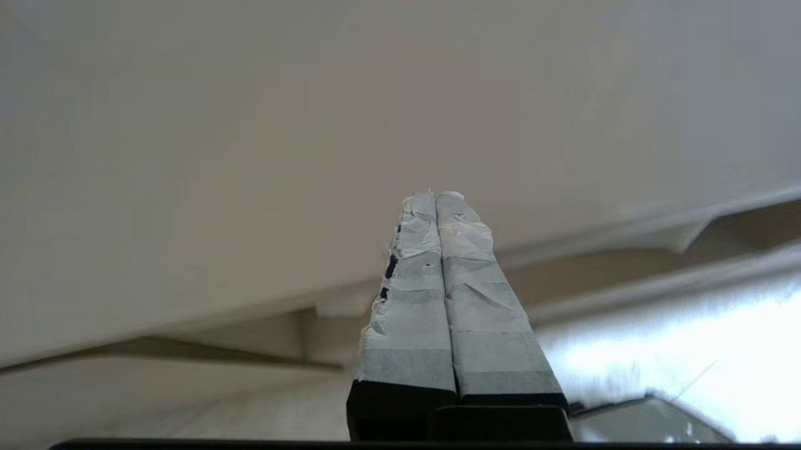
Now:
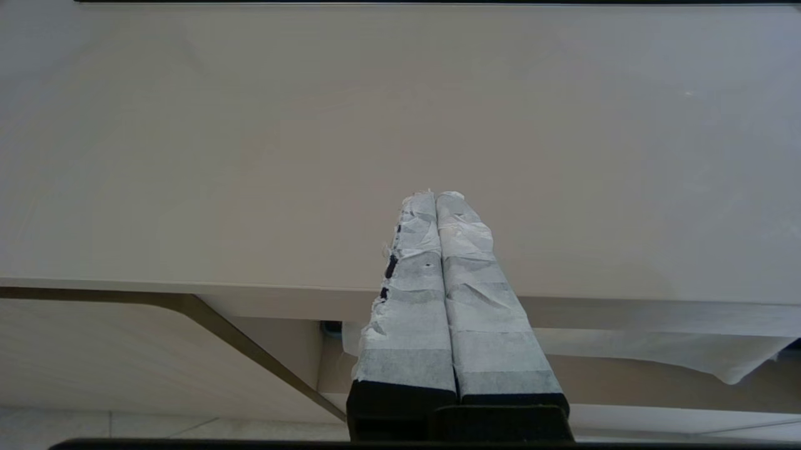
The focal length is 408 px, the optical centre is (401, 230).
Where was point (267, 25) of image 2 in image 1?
out of view
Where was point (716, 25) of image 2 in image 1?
out of view
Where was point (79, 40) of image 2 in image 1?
out of view
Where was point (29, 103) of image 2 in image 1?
out of view
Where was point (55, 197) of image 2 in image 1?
out of view
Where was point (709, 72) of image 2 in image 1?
out of view
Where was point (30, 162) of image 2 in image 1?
out of view
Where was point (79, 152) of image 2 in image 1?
out of view
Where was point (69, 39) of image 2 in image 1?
out of view
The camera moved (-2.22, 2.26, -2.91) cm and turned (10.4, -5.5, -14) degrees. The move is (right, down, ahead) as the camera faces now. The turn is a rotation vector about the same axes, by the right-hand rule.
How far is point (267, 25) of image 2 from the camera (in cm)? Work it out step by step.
Match in image 1: out of view, so can't triangulate
Depth ≈ 36.8 cm
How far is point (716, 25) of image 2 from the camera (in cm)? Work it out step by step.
Match in image 1: out of view, so can't triangulate
Depth ≈ 35.5 cm
